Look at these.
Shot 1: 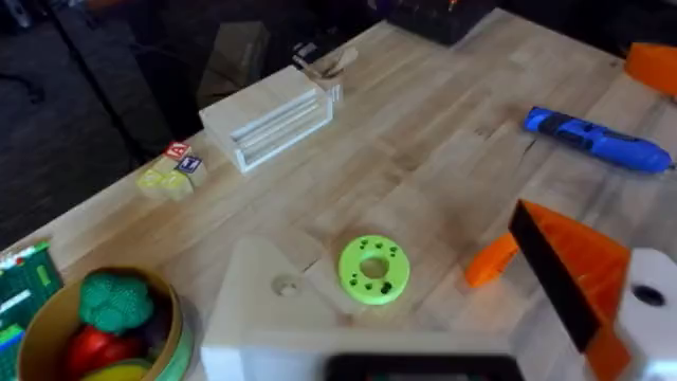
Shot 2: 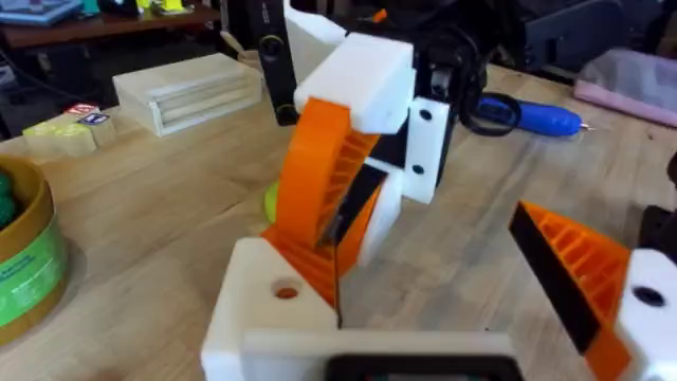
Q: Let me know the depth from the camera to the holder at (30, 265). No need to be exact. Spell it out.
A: Twenty-eight centimetres
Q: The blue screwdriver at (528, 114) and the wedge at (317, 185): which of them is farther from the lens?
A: The blue screwdriver
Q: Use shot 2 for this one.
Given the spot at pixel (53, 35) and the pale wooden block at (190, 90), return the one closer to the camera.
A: The pale wooden block at (190, 90)
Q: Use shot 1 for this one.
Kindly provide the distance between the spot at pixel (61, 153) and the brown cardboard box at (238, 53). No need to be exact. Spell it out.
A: One hundred three centimetres
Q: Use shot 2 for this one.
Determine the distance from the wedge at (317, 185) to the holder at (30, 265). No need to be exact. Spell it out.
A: Twenty-five centimetres
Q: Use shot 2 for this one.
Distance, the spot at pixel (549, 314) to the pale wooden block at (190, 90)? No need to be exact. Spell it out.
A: Fifty-four centimetres
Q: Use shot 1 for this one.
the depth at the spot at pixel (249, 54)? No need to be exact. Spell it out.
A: Two hundred fifteen centimetres
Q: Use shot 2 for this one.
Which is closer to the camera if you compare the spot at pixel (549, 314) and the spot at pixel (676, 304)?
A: The spot at pixel (676, 304)
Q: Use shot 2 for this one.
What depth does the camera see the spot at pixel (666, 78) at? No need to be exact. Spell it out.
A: Sixty-eight centimetres
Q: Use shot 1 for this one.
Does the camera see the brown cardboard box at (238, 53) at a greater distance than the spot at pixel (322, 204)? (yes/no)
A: Yes
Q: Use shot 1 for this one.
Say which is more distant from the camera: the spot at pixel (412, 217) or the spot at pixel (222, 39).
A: The spot at pixel (222, 39)
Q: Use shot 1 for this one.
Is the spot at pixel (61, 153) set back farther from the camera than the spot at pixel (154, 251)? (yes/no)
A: Yes
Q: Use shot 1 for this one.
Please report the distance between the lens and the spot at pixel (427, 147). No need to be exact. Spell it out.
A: Sixty-three centimetres
